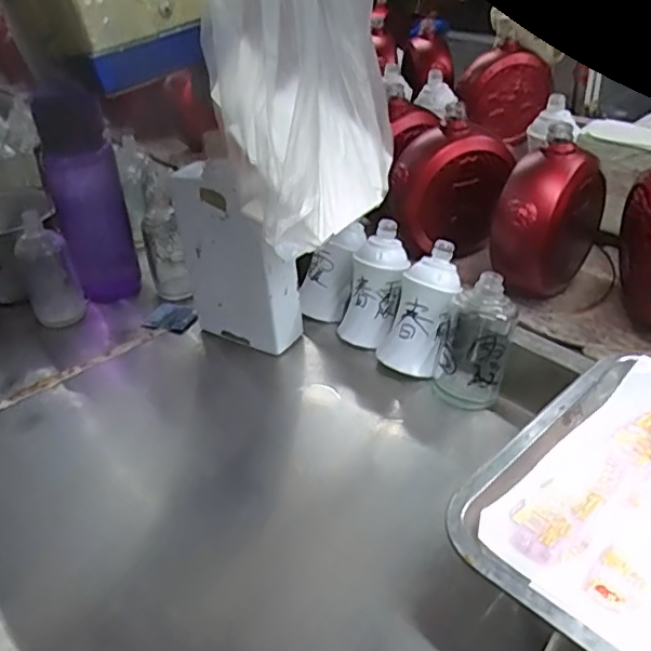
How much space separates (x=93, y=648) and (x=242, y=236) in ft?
1.50

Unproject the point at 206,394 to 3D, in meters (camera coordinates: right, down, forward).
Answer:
(-0.128, 0.073, 0.684)

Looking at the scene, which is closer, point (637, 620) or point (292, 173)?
point (637, 620)

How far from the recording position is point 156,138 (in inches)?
41.94

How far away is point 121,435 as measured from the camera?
65.2 cm

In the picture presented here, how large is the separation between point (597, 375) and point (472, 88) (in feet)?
1.92

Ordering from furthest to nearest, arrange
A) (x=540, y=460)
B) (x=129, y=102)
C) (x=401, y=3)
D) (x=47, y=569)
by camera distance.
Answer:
(x=401, y=3), (x=129, y=102), (x=47, y=569), (x=540, y=460)

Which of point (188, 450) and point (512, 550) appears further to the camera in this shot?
point (188, 450)

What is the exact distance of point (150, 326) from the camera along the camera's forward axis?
0.68m

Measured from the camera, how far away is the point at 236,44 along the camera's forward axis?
447mm

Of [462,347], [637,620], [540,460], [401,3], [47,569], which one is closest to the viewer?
[637,620]

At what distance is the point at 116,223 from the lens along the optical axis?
0.71 metres

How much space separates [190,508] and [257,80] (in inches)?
18.19

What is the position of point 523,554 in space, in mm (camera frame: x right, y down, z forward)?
(113, 130, 365)

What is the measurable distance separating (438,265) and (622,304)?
0.620 feet

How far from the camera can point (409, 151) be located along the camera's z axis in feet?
2.17

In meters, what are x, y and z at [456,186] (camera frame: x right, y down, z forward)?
(0.136, -0.144, 0.661)

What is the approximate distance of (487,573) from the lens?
1.101ft

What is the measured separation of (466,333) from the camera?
1.778 feet

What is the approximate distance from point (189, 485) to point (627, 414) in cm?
45.2

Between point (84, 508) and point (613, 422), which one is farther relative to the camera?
point (84, 508)

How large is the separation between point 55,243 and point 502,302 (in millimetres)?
451

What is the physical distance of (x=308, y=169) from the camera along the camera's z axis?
44.1cm
